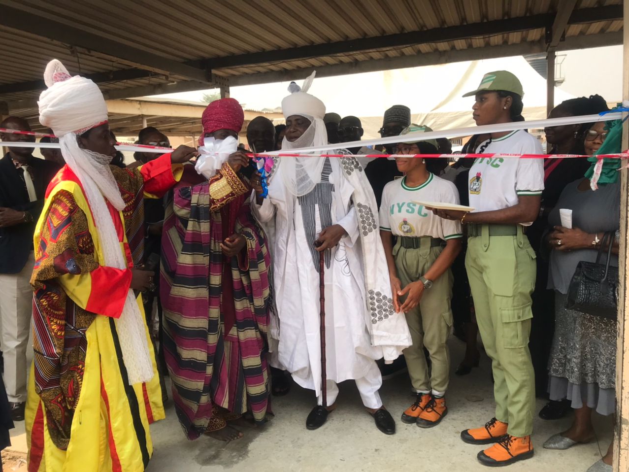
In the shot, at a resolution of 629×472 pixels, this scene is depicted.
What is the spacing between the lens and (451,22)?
4894 millimetres

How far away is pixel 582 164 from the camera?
118 inches

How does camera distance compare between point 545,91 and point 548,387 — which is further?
point 545,91

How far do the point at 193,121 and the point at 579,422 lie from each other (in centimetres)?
1200

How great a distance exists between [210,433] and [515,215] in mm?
2330

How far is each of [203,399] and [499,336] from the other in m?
1.81

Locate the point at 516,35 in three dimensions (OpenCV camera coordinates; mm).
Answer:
(2406, -2392, 5444)

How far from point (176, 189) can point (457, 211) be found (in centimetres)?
166

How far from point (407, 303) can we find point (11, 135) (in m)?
3.06

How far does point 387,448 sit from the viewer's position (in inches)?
112

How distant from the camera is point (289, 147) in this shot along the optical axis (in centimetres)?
310

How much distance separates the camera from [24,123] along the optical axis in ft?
11.1

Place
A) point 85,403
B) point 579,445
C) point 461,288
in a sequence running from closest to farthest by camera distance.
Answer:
point 85,403 < point 579,445 < point 461,288

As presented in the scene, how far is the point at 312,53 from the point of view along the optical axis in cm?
561

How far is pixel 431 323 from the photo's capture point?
3.08 metres

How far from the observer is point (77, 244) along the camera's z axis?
2.19 m

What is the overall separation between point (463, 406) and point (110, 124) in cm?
1144

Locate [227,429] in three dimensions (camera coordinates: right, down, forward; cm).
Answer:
(-58, 128, 303)

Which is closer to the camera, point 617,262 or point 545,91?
point 617,262

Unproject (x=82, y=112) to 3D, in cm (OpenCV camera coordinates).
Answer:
(-113, -60, 222)

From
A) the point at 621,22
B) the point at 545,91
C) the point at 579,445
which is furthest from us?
the point at 545,91

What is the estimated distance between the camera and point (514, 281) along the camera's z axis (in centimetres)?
254

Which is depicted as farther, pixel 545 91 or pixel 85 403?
pixel 545 91
